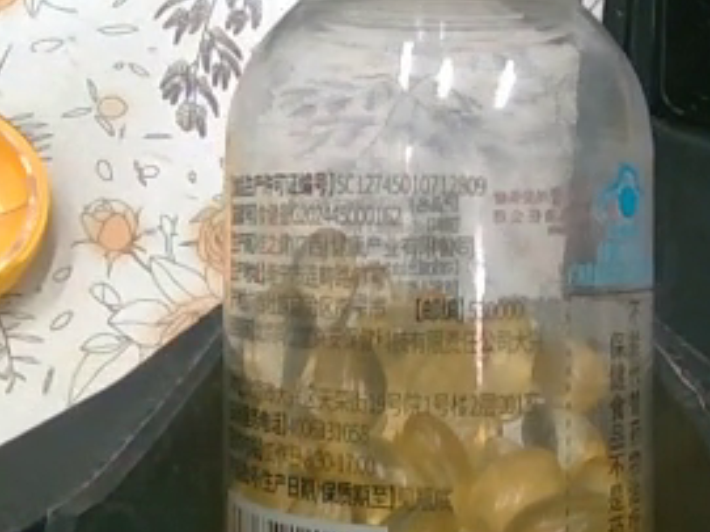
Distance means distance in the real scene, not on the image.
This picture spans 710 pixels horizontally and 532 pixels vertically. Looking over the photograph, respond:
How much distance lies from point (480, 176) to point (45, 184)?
0.231 meters

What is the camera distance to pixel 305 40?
0.112 meters

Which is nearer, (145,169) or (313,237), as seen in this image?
(313,237)

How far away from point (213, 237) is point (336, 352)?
23.1 centimetres

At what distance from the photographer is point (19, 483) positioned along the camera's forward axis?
88mm

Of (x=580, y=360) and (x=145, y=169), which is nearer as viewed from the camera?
(x=580, y=360)

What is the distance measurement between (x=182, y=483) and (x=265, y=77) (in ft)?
0.145

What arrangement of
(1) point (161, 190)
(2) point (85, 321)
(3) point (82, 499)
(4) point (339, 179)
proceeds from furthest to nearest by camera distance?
1. (1) point (161, 190)
2. (2) point (85, 321)
3. (4) point (339, 179)
4. (3) point (82, 499)

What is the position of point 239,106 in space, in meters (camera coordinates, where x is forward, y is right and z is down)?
(0.117, -0.013, -0.018)

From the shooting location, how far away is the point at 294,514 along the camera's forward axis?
0.344ft

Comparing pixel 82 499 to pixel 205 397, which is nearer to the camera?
pixel 82 499

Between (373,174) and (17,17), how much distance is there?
0.291 m

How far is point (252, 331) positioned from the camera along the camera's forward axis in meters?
0.112

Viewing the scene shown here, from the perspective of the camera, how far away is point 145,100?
0.352 m

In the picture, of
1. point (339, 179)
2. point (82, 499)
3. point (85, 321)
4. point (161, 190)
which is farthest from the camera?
point (161, 190)

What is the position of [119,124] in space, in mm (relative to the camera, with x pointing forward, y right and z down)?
(345, -77, -47)

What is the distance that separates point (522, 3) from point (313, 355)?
43 millimetres

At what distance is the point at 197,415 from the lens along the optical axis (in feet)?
0.373

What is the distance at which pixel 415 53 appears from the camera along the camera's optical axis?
4.16 inches

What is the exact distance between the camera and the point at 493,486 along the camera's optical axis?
10.0 cm

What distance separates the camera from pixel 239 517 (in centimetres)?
11.2

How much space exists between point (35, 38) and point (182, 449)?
28.1 centimetres

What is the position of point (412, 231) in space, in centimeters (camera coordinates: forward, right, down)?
(10.2, 0.6, -0.3)
